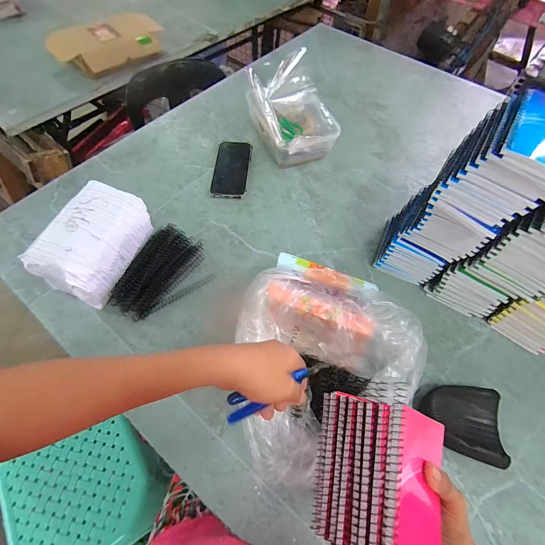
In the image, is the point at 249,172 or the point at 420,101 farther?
the point at 420,101

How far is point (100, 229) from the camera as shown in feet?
1.498

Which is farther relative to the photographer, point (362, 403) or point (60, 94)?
point (60, 94)

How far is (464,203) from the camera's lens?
363 mm

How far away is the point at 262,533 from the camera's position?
368mm

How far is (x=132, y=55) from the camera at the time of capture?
3.710ft

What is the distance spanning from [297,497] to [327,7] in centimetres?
246.5

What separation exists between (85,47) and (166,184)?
0.956m

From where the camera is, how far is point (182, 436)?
0.414 meters

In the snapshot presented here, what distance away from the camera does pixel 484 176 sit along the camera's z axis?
335 millimetres

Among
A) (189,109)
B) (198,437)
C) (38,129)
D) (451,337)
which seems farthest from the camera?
(38,129)

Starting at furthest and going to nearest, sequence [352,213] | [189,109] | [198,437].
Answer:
[189,109] → [352,213] → [198,437]

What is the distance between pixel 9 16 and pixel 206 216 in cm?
174.9

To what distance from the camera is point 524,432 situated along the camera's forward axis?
16.67 inches

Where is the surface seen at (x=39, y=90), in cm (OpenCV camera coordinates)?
(-79.7, -62.2, 99.4)

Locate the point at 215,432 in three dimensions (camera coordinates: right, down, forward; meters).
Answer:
(-0.082, 0.231, 0.420)

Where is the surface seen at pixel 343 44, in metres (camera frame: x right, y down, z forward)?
(0.251, -0.808, 1.032)

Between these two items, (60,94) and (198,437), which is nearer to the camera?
(198,437)

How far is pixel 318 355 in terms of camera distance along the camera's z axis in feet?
1.397

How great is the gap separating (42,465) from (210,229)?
617mm

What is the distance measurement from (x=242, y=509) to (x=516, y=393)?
442 millimetres

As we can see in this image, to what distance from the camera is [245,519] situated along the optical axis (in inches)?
14.78

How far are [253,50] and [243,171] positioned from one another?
7.321 ft
